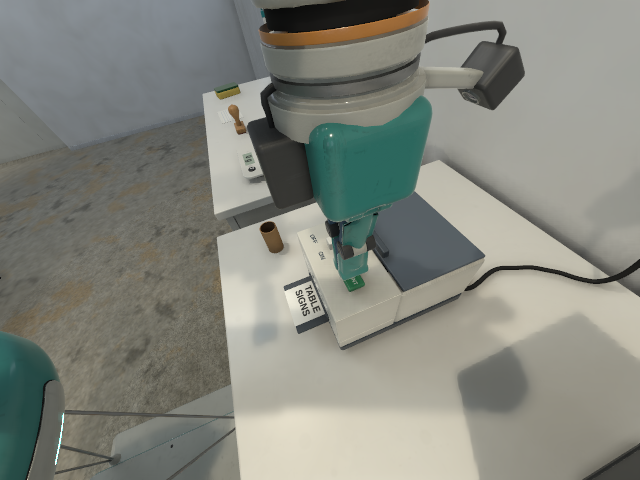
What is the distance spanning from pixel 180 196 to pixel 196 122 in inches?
65.16

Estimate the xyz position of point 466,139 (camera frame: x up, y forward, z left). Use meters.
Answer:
(0.194, 0.450, -0.282)

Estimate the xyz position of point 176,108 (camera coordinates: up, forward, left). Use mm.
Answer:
(1739, 3089, 1898)

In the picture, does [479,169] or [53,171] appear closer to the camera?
[479,169]

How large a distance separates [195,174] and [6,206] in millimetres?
1913

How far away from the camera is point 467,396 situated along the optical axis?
244 millimetres

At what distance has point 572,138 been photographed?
303mm

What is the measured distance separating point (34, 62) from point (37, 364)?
387.3cm

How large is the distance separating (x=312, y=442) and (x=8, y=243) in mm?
3022

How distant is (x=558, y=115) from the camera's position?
30.8cm

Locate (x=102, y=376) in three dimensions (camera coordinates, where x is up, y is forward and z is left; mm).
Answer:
(-652, 1115, 1038)

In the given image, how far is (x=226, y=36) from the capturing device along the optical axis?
9.136 feet

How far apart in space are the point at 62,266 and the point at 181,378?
4.541 ft

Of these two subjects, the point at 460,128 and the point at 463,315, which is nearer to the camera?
the point at 463,315

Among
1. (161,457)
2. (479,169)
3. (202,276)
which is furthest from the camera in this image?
(202,276)

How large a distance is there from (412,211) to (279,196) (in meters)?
0.219

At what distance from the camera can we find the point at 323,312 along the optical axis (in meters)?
0.281

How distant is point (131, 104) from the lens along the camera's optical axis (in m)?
2.904

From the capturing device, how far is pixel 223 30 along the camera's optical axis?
2.741m

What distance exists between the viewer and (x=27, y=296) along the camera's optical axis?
150.2 cm

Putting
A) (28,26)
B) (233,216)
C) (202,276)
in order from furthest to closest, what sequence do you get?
(28,26) > (202,276) > (233,216)

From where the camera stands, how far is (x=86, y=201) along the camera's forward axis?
7.090 ft
